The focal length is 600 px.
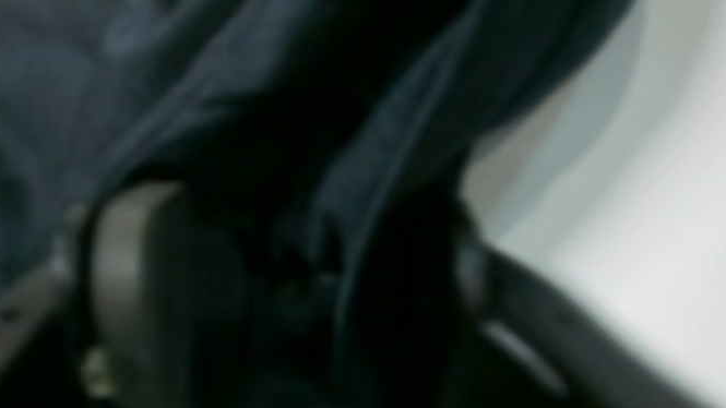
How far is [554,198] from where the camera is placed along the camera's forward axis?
0.108 metres

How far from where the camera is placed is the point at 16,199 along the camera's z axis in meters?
0.120

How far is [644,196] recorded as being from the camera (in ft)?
0.342

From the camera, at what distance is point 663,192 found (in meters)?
0.103

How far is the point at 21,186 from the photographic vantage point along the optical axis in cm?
12.0

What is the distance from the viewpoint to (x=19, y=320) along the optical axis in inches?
2.89

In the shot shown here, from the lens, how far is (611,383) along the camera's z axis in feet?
0.222

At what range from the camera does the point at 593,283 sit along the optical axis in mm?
108

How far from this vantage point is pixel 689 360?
105 mm
